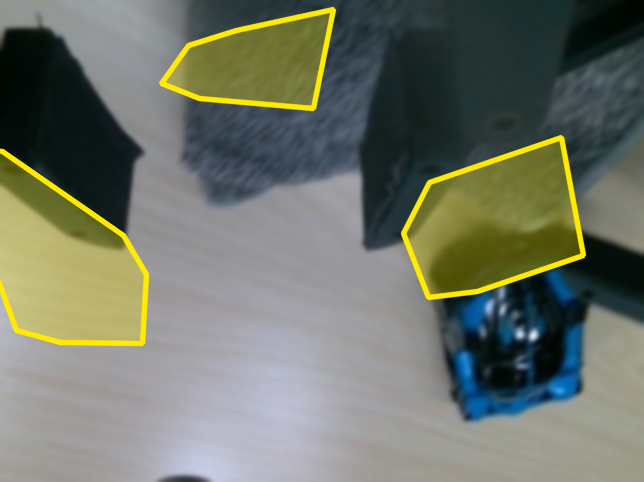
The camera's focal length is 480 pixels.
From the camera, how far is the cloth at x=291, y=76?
Depth: 113 millimeters.
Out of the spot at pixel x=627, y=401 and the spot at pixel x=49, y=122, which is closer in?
The spot at pixel x=49, y=122, it seems.
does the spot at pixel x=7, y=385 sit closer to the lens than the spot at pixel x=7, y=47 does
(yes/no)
No
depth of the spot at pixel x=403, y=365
Approximately 277 millimeters.
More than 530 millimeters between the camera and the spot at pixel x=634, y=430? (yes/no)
No
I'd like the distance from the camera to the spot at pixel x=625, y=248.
Close to 161 millimeters.
